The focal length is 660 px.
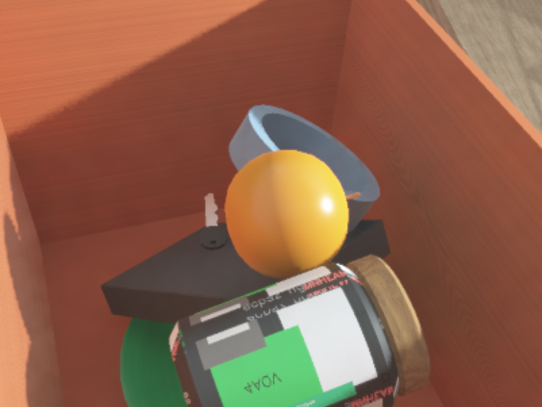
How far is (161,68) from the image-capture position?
458 millimetres

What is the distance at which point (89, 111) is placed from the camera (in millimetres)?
463

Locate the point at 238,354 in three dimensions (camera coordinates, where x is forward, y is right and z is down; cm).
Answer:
(26.6, -1.3, 6.2)

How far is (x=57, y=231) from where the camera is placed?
1.737 feet

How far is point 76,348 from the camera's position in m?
0.466

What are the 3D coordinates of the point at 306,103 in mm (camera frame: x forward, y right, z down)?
(523, 28, -78)

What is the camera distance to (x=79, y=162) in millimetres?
490

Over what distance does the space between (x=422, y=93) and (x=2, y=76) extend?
0.264 m

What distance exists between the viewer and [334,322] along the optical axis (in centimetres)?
27.0

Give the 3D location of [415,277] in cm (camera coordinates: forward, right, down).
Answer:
(45.4, 10.1, 5.2)

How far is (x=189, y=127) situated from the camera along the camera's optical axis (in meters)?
0.502

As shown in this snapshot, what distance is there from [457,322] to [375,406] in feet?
0.499

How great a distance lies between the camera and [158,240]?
0.544m

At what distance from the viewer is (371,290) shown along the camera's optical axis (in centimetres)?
28.0
